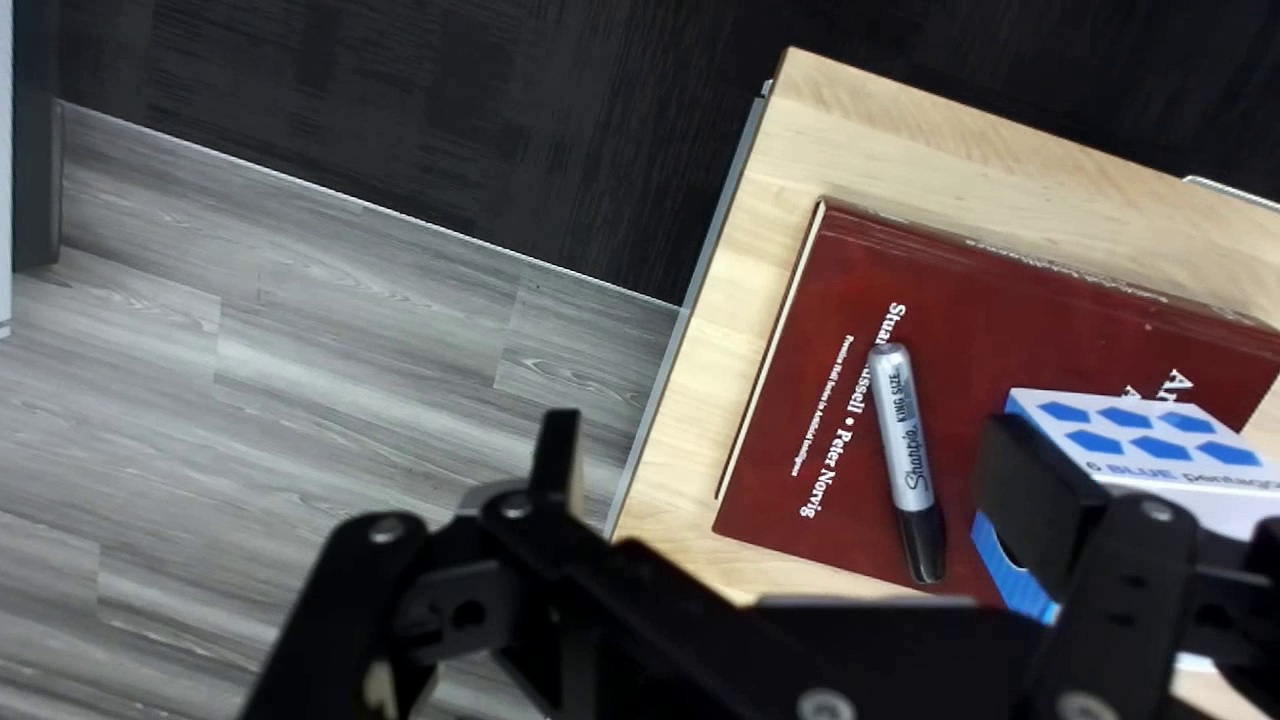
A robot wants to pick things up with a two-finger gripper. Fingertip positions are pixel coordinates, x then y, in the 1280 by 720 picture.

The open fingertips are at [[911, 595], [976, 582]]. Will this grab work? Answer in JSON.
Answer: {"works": false, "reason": "misses"}

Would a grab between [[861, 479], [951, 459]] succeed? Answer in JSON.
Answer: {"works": true}

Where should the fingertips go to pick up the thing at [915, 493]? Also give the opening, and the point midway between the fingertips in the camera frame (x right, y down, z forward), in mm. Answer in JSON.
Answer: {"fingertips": [[866, 473], [945, 457]], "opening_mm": 42, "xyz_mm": [142, 56, 398]}

